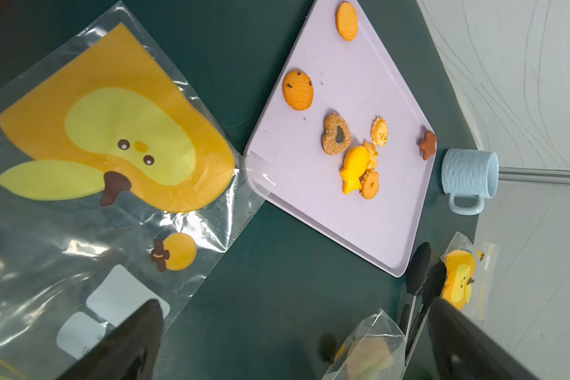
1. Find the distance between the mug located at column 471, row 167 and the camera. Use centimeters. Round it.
It's 55 centimeters away.
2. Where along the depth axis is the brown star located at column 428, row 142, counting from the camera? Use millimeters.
I'd say 500 millimeters.
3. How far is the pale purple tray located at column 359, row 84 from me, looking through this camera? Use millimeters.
It's about 375 millimeters away.
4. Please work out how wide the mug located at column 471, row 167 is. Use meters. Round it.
Best guess: 0.12 meters.
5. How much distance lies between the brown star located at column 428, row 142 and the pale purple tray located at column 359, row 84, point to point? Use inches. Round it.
~8 inches
